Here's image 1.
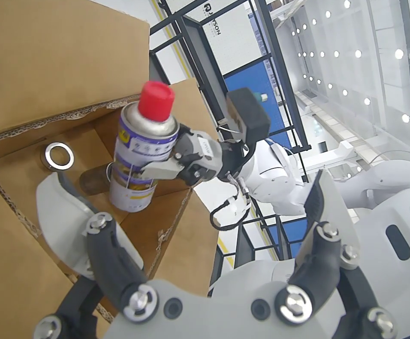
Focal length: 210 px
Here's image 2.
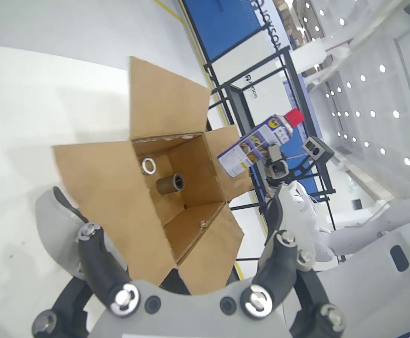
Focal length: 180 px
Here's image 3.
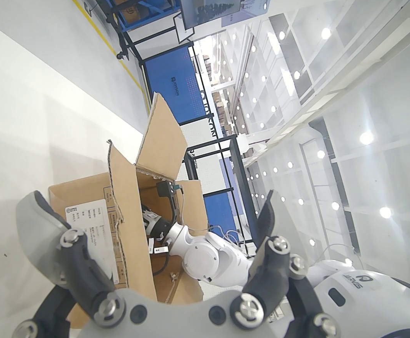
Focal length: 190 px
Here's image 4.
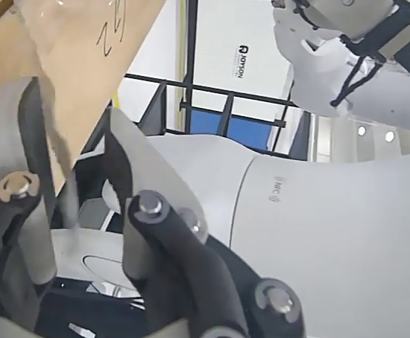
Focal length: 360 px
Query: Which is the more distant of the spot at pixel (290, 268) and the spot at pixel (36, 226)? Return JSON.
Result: {"estimate": "spot at pixel (290, 268)"}
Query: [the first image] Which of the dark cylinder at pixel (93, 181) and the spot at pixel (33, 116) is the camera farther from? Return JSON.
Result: {"estimate": "dark cylinder at pixel (93, 181)"}
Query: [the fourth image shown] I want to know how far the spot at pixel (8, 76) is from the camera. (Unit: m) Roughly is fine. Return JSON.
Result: {"estimate_m": 0.1}
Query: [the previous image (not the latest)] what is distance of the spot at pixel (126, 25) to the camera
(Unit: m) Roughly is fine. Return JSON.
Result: {"estimate_m": 2.8}
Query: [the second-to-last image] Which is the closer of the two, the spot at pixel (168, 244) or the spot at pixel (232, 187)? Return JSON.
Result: {"estimate": "spot at pixel (168, 244)"}
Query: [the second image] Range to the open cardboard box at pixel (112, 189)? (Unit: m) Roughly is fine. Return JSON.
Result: {"estimate_m": 0.2}
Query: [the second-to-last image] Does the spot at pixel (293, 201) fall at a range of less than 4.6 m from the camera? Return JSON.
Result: {"estimate": false}
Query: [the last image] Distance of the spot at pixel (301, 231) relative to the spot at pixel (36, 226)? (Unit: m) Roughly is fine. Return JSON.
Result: {"estimate_m": 0.4}
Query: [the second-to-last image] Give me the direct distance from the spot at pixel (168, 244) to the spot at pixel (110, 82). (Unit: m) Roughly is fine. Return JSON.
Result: {"estimate_m": 2.3}
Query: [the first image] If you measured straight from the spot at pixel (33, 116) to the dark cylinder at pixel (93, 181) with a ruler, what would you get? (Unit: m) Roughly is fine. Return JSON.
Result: {"estimate_m": 0.2}
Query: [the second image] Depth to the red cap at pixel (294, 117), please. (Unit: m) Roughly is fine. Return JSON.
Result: {"estimate_m": 0.4}
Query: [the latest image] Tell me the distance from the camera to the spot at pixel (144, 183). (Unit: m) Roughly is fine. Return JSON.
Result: {"estimate_m": 0.1}
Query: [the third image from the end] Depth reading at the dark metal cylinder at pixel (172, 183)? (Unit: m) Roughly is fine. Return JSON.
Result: {"estimate_m": 0.5}
